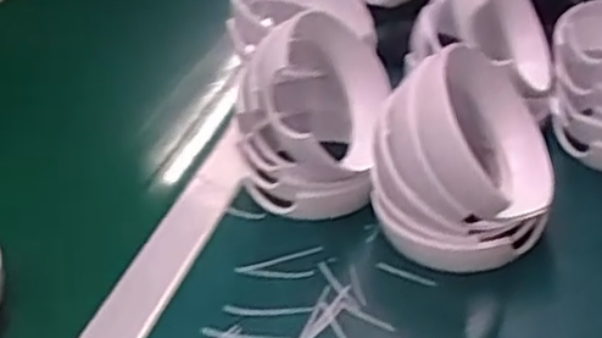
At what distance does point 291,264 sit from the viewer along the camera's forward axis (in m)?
0.53

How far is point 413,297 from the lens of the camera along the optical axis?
50.6cm

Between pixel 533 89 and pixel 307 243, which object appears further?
pixel 533 89

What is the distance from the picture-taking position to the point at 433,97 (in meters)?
0.47

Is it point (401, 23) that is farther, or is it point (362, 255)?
point (401, 23)

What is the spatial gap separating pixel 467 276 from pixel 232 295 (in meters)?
0.15

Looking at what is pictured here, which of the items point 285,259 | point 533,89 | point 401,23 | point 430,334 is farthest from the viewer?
point 401,23

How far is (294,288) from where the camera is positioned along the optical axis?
51.7cm

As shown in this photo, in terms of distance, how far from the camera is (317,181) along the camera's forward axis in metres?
0.55

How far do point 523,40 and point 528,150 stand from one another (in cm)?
16.9

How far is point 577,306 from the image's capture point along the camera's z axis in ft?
1.58

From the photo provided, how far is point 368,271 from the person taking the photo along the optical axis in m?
0.53

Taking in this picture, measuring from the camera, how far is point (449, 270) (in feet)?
1.71

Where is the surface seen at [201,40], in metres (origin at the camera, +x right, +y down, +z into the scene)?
(-0.290, -0.375, 2.362)

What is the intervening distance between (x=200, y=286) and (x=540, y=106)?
0.30 metres

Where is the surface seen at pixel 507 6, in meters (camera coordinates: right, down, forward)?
(0.169, -0.132, 0.644)

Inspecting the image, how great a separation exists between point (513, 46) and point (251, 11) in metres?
0.24

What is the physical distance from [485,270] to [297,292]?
0.12 m

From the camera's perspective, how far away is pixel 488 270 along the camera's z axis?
1.698 feet

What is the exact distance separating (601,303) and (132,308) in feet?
0.96

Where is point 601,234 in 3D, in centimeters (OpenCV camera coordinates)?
(20.7, 4.5, 54.0)

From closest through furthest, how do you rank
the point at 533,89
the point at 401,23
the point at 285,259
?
the point at 285,259 < the point at 533,89 < the point at 401,23

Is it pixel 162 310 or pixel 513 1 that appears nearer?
pixel 162 310
